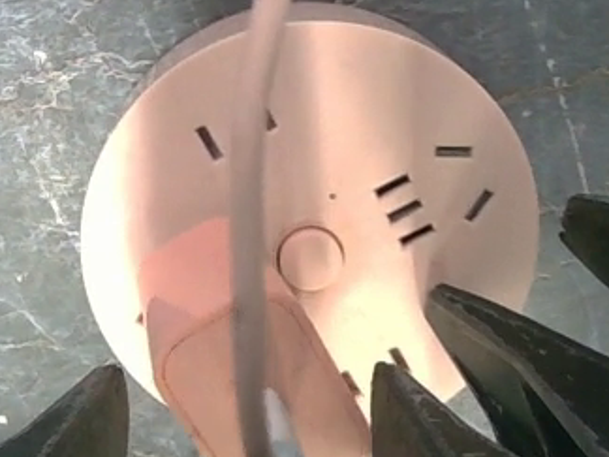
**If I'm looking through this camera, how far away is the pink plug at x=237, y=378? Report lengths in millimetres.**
That's 138 mm.

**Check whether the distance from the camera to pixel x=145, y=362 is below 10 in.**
yes

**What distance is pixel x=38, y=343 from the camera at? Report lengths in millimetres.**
Approximately 212 mm.

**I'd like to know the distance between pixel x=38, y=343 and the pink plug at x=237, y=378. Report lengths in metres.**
My estimate is 0.095 m.

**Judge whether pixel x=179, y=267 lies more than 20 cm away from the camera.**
no

